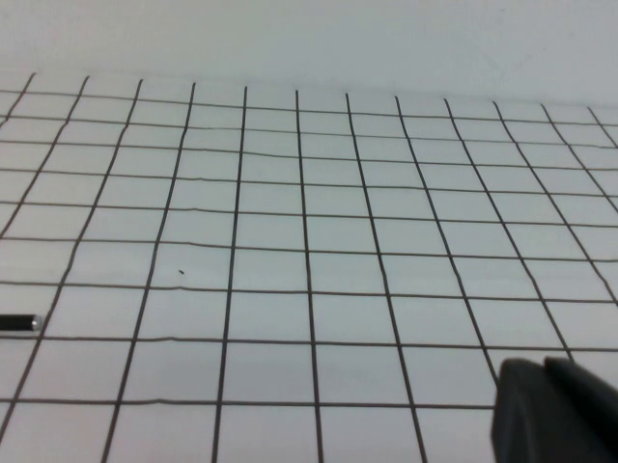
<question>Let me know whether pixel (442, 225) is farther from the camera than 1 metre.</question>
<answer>no</answer>
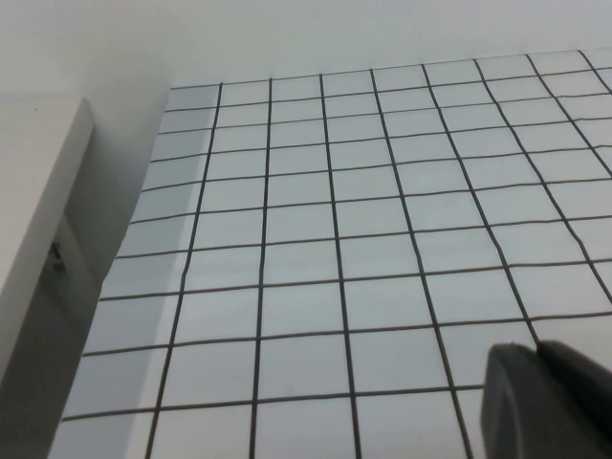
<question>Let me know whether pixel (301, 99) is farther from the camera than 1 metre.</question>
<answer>no</answer>
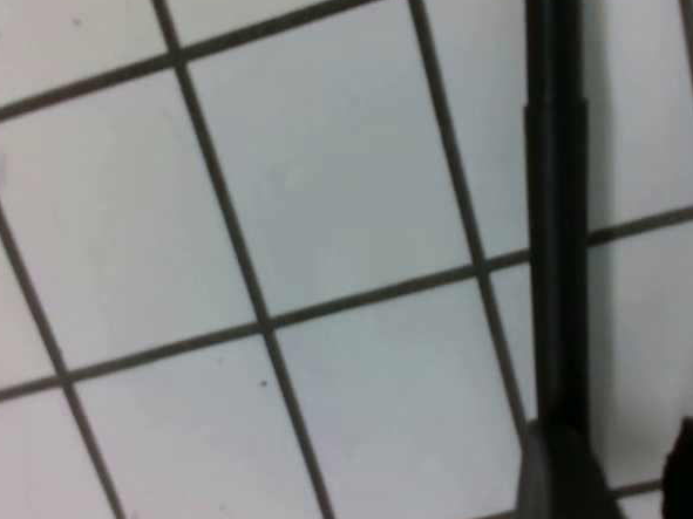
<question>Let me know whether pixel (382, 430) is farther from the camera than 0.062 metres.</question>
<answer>yes</answer>
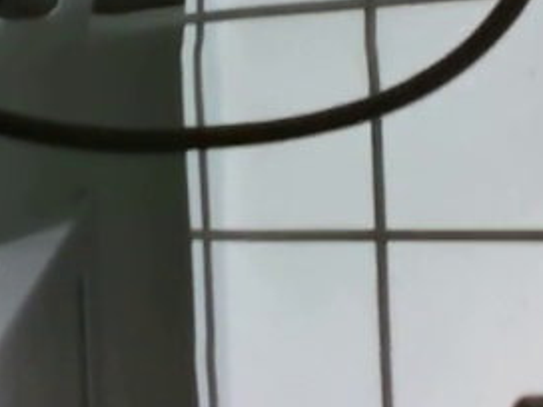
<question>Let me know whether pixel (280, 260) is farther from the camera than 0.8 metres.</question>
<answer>no</answer>
